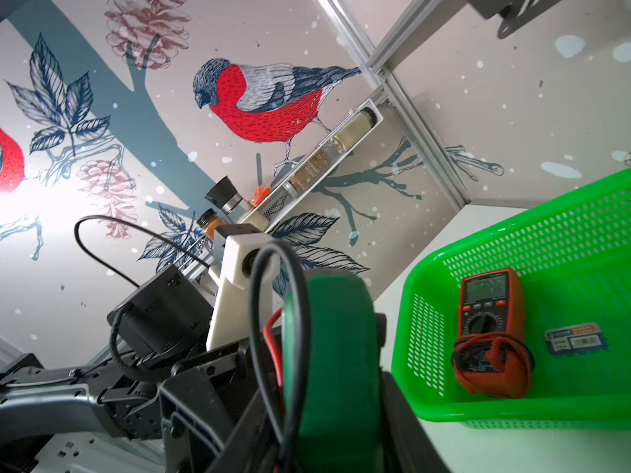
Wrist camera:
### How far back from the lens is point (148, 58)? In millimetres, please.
582 millimetres

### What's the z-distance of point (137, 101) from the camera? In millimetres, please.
594 millimetres

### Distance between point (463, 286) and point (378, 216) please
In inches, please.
13.1 inches

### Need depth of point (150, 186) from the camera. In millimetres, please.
627 millimetres

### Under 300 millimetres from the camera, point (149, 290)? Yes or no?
yes

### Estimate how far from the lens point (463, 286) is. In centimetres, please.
42.9 centimetres

